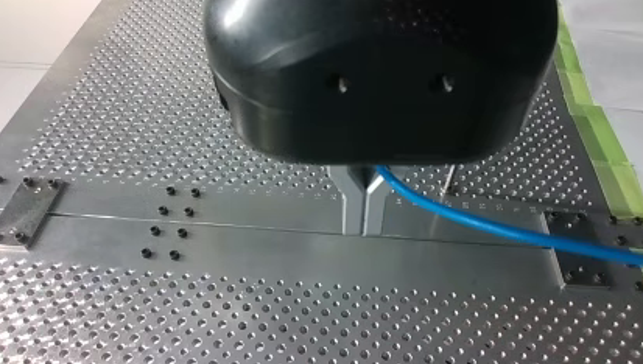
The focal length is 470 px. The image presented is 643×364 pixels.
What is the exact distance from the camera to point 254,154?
624mm

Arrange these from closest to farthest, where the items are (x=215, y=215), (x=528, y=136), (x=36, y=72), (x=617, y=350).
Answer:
(x=617, y=350), (x=215, y=215), (x=528, y=136), (x=36, y=72)

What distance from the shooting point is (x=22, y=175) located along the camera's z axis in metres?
0.594

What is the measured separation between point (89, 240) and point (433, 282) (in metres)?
0.379

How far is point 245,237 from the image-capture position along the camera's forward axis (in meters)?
0.534

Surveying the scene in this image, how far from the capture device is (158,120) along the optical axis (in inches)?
26.32

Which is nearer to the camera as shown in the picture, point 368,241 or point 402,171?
point 368,241

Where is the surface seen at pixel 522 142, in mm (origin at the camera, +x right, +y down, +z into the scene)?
(275, -54, 648)

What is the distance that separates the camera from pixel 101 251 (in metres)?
0.519

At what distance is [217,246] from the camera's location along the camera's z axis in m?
0.525

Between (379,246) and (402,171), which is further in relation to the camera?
(402,171)

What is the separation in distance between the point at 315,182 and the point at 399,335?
0.218 meters

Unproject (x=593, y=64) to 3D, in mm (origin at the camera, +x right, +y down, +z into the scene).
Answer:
(448, -193, 781)

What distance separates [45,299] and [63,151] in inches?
8.70

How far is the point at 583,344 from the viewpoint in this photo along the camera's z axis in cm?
45.1

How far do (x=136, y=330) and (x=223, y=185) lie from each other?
0.198m

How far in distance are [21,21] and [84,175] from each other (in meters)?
0.435

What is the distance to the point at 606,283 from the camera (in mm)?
494

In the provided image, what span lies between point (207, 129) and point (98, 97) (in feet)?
0.592

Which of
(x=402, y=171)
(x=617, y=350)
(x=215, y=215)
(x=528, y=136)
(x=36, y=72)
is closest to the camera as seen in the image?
(x=617, y=350)

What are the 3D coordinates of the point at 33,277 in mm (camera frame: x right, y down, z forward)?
(-299, 100, 495)

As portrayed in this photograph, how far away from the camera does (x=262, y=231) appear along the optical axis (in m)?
0.540

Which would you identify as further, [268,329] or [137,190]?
[137,190]
